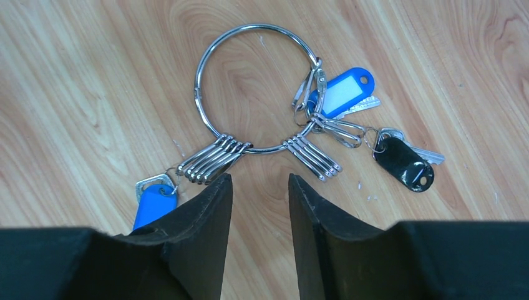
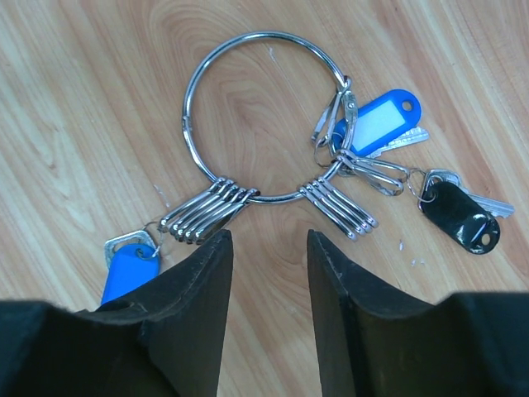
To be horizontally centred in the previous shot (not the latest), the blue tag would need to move left.
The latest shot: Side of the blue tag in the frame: right.
